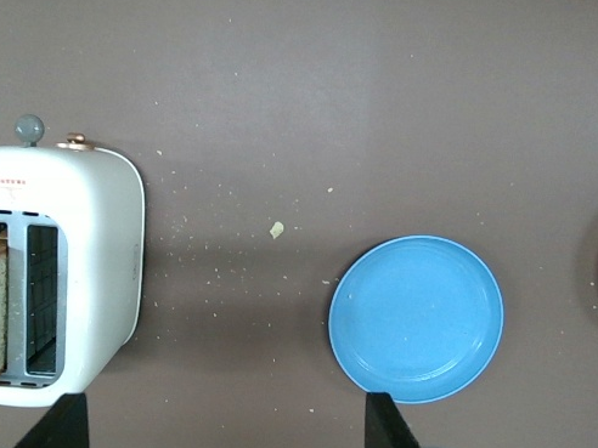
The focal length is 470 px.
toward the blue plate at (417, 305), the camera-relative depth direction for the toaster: farther
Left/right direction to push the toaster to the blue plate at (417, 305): right.
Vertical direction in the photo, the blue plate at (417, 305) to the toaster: up.
